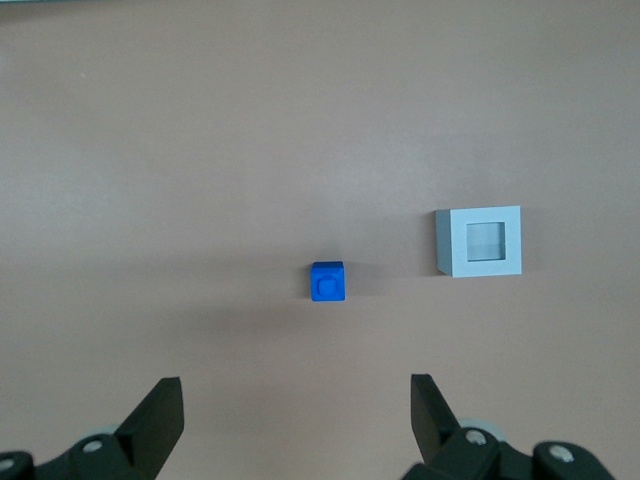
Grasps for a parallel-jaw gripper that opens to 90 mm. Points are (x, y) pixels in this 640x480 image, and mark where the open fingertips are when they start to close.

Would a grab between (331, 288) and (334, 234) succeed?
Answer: No

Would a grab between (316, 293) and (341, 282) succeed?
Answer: No

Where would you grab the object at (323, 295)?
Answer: [[304, 282], [352, 282]]

